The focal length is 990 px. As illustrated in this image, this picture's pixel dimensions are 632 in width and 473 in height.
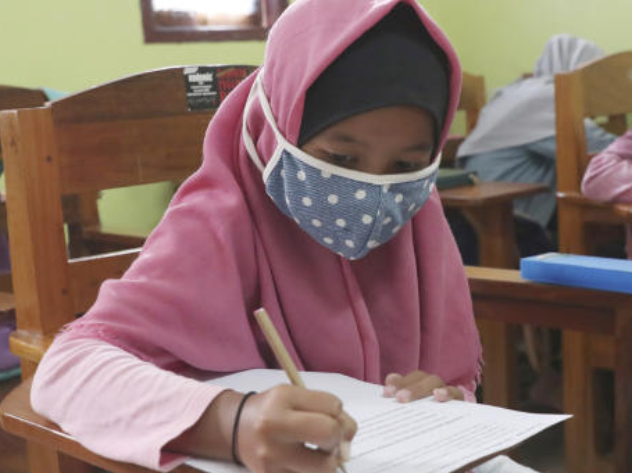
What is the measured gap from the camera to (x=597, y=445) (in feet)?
7.59

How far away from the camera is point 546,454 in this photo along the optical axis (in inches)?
103

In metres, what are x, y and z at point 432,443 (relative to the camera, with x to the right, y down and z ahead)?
(0.09, 0.16, 0.77)

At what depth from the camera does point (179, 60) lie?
3.39 metres

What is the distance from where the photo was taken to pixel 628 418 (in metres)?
1.33

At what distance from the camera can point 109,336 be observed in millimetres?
896

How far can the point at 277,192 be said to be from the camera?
99 centimetres

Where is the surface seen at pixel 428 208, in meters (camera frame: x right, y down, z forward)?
(0.13, -0.03, 1.11)

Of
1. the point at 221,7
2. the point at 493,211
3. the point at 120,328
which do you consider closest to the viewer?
the point at 120,328

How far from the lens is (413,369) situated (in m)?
1.07

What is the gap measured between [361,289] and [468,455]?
0.37 m

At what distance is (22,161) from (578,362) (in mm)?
1320

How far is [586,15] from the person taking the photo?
12.5 feet

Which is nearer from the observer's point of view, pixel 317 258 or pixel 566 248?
pixel 317 258

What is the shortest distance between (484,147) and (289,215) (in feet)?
6.70

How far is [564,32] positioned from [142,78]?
2926 mm

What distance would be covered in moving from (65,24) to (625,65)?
171cm

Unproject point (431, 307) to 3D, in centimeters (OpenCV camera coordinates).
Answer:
(13, 8, 108)

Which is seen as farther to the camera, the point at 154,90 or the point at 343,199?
the point at 154,90

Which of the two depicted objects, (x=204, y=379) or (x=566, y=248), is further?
(x=566, y=248)

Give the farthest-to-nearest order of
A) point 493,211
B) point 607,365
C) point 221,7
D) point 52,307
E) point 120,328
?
point 221,7 → point 493,211 → point 607,365 → point 52,307 → point 120,328

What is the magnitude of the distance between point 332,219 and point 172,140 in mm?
491

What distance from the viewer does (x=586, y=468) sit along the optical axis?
1721 millimetres
